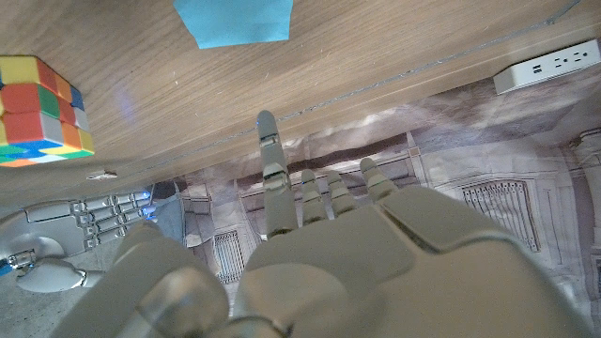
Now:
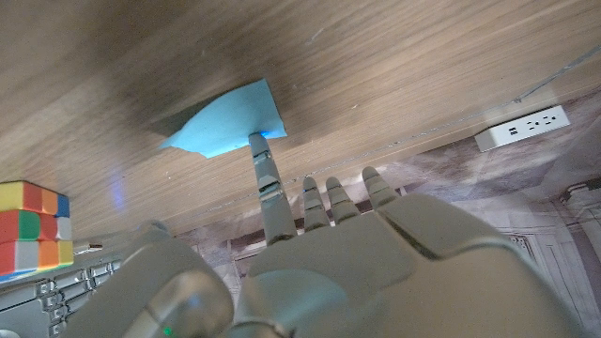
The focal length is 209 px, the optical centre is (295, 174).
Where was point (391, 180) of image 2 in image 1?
[398, 124]
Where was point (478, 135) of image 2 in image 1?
[497, 76]
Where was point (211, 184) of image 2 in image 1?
[217, 102]
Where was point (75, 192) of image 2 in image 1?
[86, 88]
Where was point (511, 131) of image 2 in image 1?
[534, 69]
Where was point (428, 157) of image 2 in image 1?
[440, 99]
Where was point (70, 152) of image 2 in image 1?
[77, 19]
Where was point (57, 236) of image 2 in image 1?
[76, 124]
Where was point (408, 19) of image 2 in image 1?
out of view
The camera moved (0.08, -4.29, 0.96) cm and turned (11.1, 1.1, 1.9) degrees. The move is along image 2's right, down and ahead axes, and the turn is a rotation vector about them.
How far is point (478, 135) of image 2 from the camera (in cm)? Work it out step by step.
In image 1: (497, 76)
Lens distortion: small, but non-square pixels can throw off triangulation
Estimated depth: about 57.3 cm
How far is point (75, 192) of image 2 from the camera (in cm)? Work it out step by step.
In image 1: (86, 88)
Lens distortion: small, but non-square pixels can throw off triangulation
Estimated depth: about 18.2 cm
